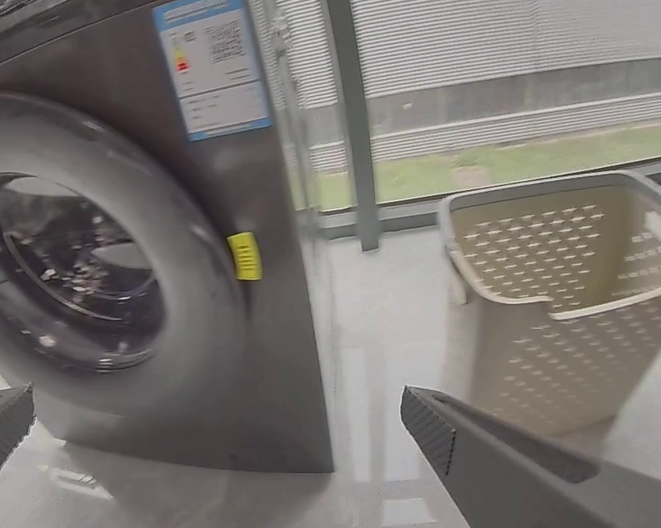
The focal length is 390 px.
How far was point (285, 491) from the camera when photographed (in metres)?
0.64

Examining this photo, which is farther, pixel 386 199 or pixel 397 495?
pixel 386 199

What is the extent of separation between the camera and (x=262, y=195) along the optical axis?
32.6 centimetres

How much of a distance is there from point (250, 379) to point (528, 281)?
21.70 inches

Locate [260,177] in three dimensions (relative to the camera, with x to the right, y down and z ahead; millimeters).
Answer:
(-56, -71, 315)

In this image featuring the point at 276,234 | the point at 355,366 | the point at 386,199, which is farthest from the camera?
the point at 386,199

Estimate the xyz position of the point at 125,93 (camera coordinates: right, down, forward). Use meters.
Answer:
(-0.158, -0.135, 0.261)

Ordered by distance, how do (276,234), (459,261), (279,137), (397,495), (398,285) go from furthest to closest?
(398,285), (397,495), (459,261), (276,234), (279,137)

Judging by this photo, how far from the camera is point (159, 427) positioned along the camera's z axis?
0.58m

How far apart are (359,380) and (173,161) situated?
633 mm

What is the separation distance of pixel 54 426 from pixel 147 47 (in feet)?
2.50

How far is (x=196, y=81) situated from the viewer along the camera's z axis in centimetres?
26.0

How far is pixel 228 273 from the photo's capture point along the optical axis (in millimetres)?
378

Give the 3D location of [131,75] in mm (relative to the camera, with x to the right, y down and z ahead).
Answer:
(-148, -145, 252)

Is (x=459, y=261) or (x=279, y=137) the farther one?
(x=459, y=261)

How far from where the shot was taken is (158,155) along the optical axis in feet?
0.98

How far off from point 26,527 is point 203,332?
1.949 ft

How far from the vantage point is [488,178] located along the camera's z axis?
1.19 m

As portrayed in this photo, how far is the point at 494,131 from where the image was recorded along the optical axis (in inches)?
43.03

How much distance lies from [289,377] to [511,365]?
0.30 meters

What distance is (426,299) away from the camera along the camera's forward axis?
976 millimetres

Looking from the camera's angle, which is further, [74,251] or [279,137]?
[74,251]

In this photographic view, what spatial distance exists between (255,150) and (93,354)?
1.319 feet
